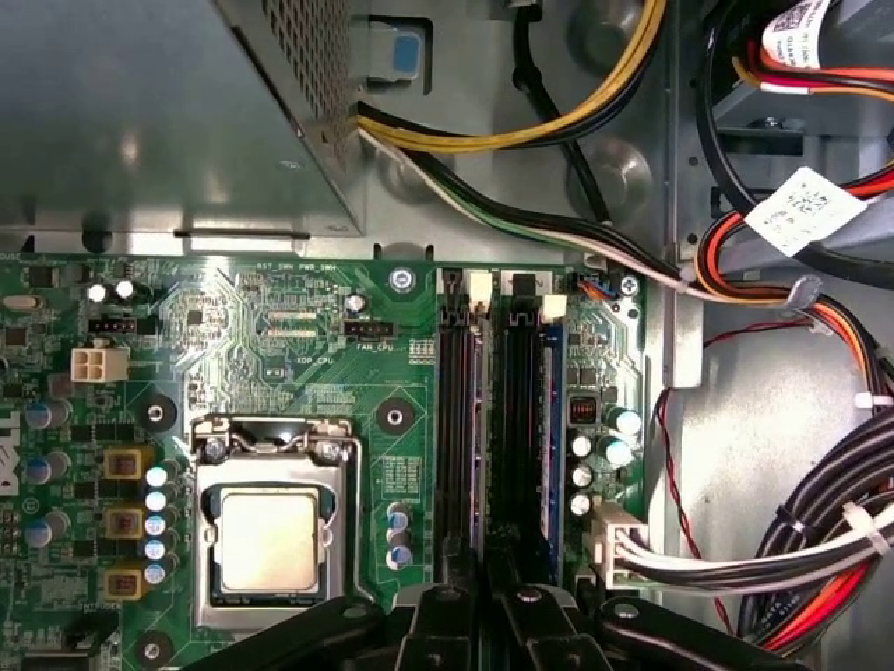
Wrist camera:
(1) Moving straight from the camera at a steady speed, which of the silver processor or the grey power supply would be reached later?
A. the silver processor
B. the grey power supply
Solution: A.
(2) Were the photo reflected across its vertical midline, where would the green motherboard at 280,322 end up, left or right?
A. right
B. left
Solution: A.
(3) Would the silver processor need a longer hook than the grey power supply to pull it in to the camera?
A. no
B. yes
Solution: B.
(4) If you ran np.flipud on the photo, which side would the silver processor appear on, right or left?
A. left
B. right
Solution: A.
